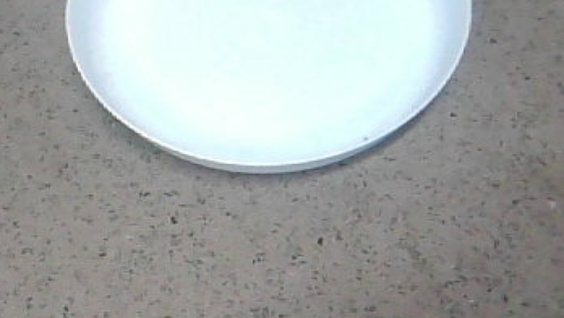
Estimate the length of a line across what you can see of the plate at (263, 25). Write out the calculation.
Actual size ≈ 18.0 cm
Opposite edges: (67, 25), (469, 25)
Apparent size = 469 − 67 = 402 px
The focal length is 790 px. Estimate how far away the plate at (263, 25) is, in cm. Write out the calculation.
Depth = focal length × actual size / apparent size = 790 × 18.0 / 402 = 35.4 cm
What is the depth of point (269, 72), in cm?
36.4
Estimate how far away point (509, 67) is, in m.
0.36
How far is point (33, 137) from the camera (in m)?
0.36
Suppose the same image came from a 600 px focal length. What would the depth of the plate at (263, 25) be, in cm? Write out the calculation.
Depth = focal length × actual size / apparent size = 600 × 18.0 / 402 = 26.9 cm
